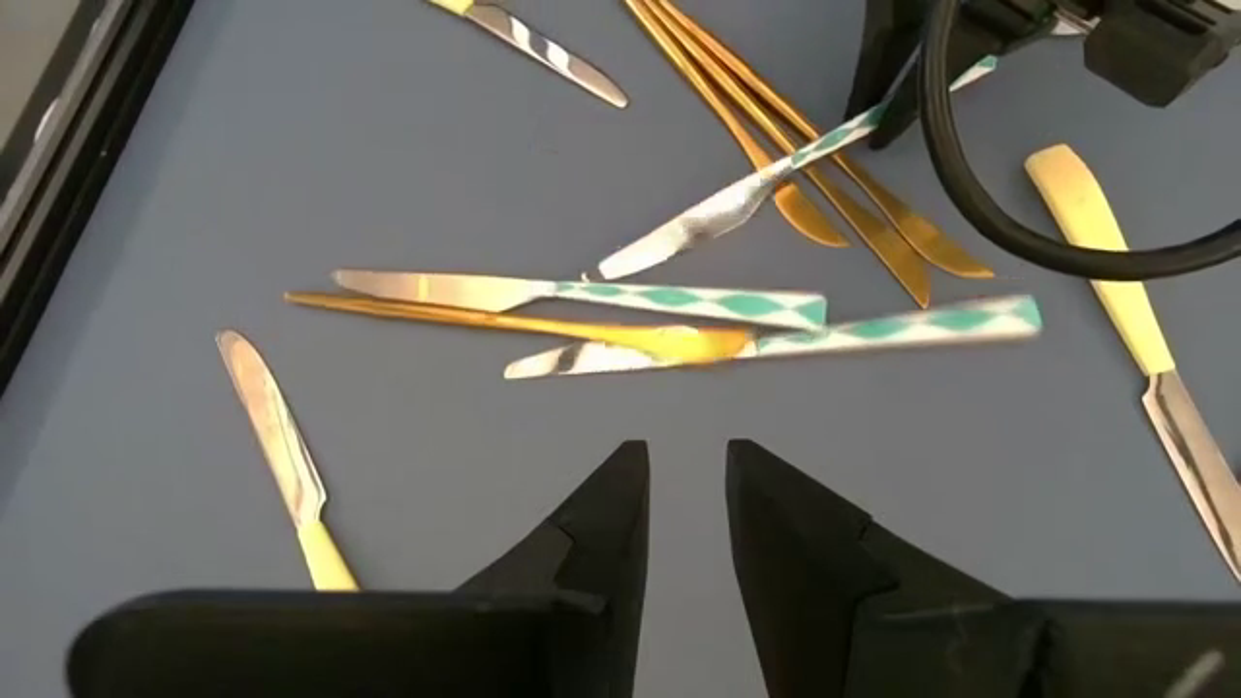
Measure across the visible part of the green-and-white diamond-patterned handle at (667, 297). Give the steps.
True size ≈ 12.0 cm
Opposite edges: (557, 286), (826, 313)
Apparent size = √((826 − 557)² + (313 − 286)²) = 270 px
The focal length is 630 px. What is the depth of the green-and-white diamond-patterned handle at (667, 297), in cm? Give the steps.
Depth = focal length × true size / apparent size = 630 × 12.0 / 270 = 28.0 cm
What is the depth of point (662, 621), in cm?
24.4
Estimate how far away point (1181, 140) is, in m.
0.290
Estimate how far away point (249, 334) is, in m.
0.293
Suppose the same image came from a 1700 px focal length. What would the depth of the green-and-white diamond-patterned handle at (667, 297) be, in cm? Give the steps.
Depth = focal length × true size / apparent size = 1700 × 12.0 / 270 = 75.6 cm
